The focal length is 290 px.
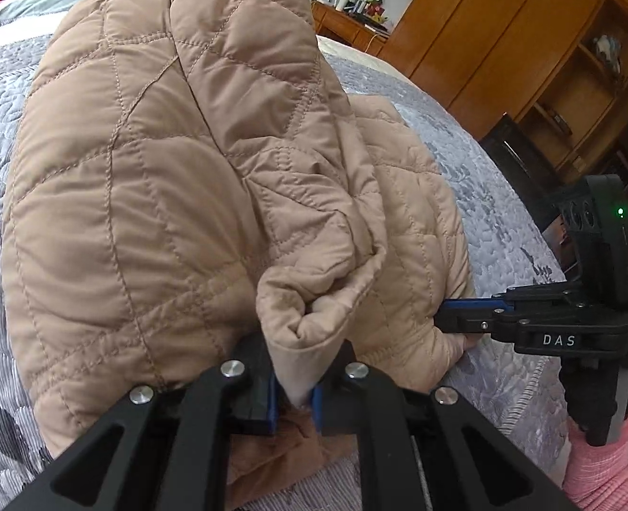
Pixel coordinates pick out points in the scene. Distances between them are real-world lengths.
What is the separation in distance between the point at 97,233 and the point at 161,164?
35mm

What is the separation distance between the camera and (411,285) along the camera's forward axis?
167mm

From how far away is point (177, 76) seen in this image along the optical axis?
11.0cm

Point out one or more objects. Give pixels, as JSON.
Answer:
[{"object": "pink sleeve", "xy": [600, 479]}]

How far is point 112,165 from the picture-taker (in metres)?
0.084

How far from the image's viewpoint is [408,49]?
1539mm

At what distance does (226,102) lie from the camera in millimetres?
115

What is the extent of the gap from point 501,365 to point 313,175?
232 millimetres

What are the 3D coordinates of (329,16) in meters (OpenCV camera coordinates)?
(0.185, -2.093, 1.957)

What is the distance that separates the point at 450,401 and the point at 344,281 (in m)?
0.056

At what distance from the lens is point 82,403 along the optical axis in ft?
0.206

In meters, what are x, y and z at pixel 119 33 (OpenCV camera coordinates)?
(-0.103, -0.120, 0.097)

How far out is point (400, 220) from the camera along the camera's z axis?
6.99 inches

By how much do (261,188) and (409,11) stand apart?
2.211 meters

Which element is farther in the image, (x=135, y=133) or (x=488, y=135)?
(x=488, y=135)

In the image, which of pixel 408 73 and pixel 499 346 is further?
pixel 408 73

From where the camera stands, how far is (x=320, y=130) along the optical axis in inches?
5.26

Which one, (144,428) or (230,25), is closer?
(144,428)
